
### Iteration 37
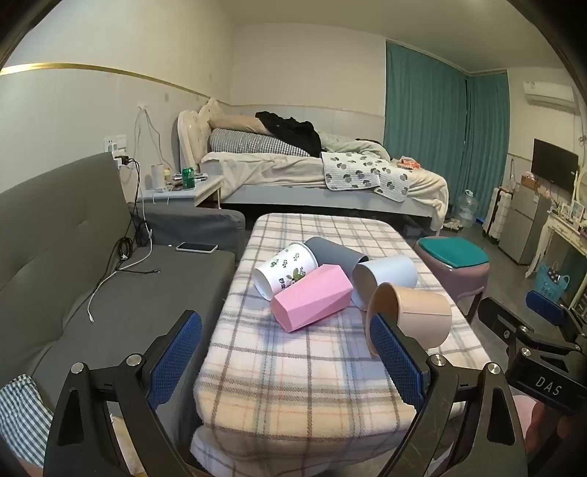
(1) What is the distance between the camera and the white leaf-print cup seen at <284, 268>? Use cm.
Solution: about 31.9 cm

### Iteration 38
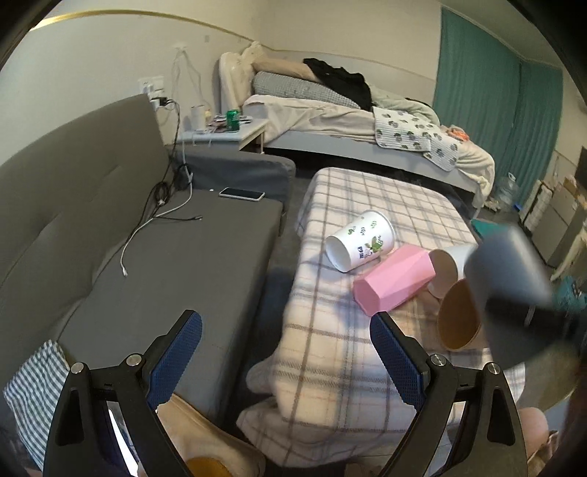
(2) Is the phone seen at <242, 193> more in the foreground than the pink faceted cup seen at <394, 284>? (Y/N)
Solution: N
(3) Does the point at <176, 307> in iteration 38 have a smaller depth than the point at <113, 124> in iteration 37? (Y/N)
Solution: Y

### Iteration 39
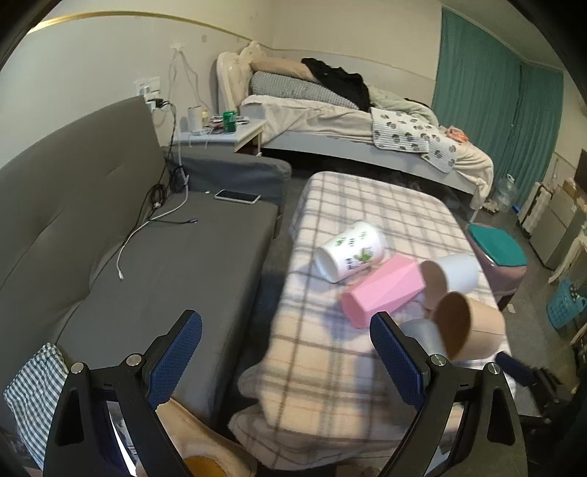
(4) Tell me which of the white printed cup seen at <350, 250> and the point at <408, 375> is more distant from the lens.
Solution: the white printed cup seen at <350, 250>
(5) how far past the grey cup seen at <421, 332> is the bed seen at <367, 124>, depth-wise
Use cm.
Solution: about 105.1 cm
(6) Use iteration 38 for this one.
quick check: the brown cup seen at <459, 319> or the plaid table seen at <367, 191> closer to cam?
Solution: the brown cup

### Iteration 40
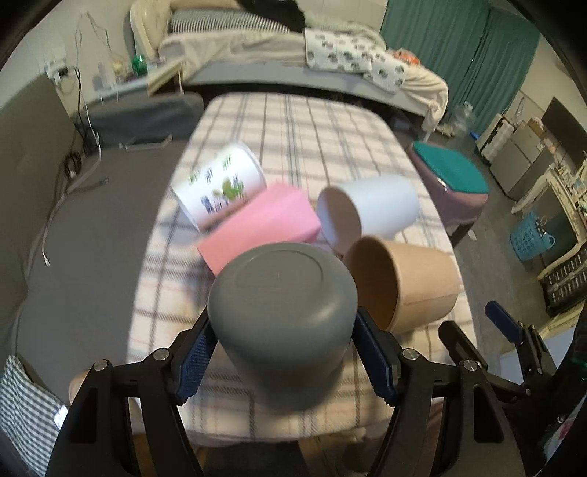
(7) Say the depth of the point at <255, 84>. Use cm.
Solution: about 119.7 cm
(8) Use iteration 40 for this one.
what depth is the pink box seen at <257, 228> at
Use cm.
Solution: about 17.5 cm
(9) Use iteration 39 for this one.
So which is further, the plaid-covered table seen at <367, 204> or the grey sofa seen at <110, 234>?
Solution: the grey sofa

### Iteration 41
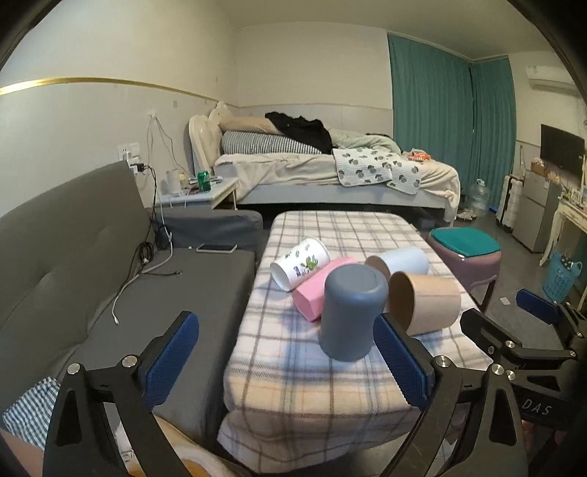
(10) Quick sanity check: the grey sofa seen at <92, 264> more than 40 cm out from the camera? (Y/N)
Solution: Y
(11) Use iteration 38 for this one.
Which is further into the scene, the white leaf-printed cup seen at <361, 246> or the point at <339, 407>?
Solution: the white leaf-printed cup seen at <361, 246>

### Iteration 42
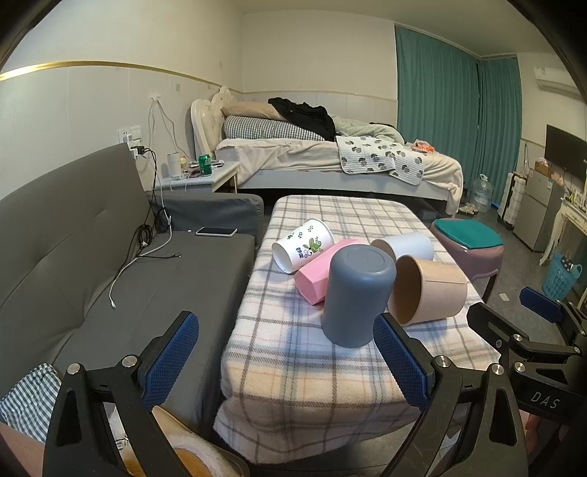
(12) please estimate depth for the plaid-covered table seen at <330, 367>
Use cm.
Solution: about 21.5 cm
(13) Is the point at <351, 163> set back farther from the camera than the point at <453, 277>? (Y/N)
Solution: Y
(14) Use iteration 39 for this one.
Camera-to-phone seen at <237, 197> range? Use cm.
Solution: about 82.6 cm
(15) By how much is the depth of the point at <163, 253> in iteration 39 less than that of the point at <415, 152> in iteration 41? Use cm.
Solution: 108.1 cm
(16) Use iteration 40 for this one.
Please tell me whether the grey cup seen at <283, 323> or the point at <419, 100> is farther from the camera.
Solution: the point at <419, 100>
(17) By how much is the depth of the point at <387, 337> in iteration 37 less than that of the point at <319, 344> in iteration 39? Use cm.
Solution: 15.4 cm
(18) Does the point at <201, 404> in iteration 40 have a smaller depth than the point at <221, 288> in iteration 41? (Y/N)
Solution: Y
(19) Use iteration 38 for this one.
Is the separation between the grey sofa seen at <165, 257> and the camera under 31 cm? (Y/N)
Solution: N
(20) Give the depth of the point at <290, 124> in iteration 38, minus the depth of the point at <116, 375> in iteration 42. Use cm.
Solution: 127.0 cm
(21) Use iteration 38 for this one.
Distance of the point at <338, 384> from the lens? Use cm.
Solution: about 19.2 cm
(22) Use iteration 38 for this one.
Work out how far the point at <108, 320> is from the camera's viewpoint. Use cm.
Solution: about 41.3 cm
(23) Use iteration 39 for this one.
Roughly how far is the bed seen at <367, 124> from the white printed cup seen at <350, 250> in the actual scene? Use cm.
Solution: about 134.7 cm
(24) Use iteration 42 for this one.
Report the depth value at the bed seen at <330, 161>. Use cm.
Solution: about 147.1 cm
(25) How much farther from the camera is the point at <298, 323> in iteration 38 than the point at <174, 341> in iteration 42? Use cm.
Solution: 16.3 cm
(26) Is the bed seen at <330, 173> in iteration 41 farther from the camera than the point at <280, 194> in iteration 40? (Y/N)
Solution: Y
